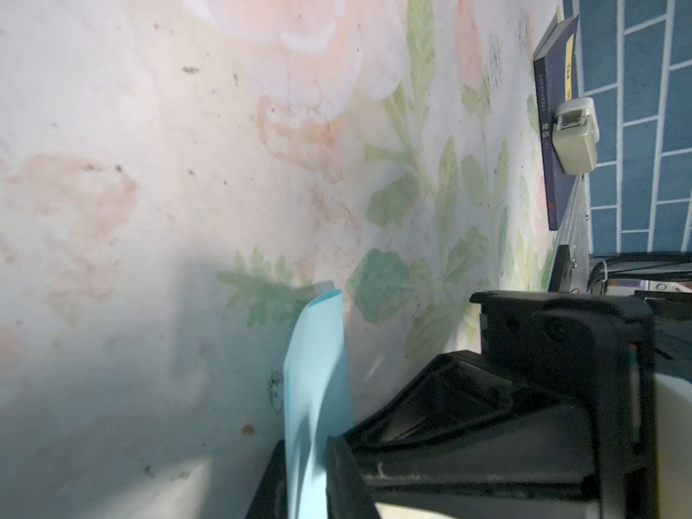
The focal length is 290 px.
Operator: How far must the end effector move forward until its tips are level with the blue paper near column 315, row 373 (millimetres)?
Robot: 10mm.
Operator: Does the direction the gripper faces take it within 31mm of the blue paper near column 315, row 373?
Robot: Yes.
